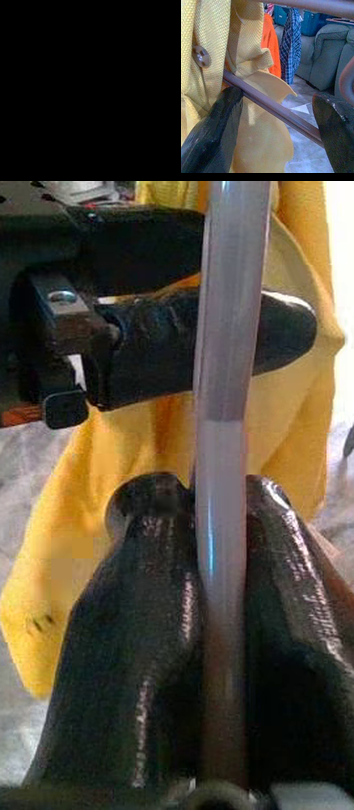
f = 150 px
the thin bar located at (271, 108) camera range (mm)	100
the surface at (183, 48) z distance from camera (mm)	73
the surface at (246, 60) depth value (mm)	105
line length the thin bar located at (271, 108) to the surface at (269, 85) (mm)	31
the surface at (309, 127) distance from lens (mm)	96
